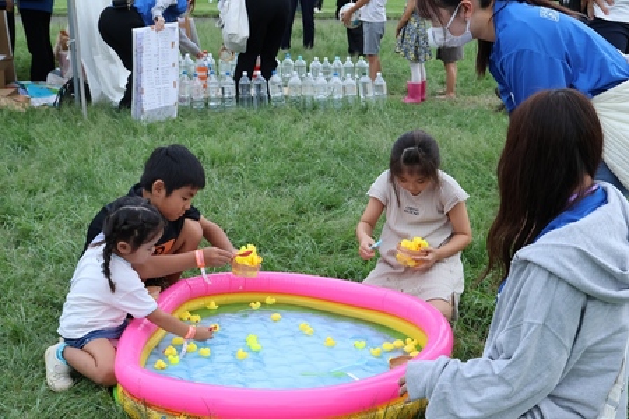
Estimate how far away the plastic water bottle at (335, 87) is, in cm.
715.6
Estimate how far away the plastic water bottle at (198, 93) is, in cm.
714.8
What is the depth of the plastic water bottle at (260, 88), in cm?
712.1
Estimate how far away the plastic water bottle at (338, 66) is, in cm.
748.4
